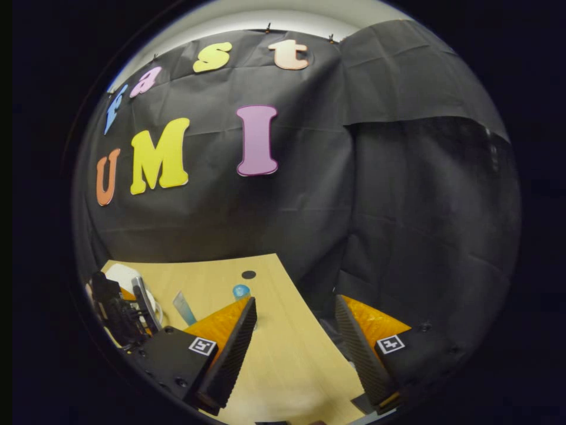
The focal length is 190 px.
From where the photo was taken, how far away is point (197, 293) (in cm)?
56.1

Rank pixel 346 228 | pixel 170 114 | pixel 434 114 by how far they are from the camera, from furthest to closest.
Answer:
pixel 346 228
pixel 170 114
pixel 434 114

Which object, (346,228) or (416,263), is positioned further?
(346,228)

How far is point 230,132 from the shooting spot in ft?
2.296

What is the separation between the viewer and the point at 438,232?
1.750ft

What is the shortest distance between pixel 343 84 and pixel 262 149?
71.7 centimetres

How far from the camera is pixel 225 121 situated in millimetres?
682

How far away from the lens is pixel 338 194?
3.084 feet

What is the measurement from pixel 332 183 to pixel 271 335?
80.4 cm

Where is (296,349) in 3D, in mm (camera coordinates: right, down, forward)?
(23, 386, 337)

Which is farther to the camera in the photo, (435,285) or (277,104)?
(277,104)

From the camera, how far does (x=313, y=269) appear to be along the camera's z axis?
3.332 feet

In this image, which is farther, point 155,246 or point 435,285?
point 155,246

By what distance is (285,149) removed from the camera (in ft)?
2.598

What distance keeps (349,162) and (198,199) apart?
2.576 feet

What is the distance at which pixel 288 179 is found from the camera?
32.86 inches

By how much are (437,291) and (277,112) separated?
3.807ft

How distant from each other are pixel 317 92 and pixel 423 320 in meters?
1.417

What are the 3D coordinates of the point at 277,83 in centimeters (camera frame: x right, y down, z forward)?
(-4.2, -71.0, 68.4)

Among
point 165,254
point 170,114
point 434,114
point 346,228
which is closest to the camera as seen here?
point 434,114

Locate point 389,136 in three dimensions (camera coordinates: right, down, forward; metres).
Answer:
(0.497, -0.420, 0.698)

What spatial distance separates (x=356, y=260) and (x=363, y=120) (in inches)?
34.42

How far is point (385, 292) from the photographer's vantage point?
77.2 centimetres
